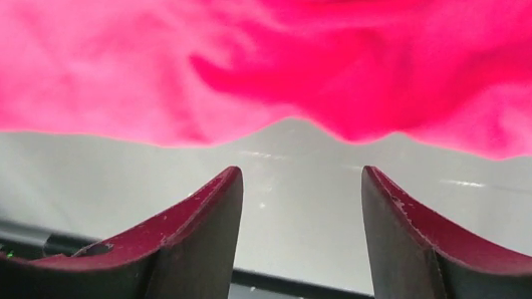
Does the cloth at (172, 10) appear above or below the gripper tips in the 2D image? Above
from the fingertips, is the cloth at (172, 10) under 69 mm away No
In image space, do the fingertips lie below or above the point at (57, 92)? Below
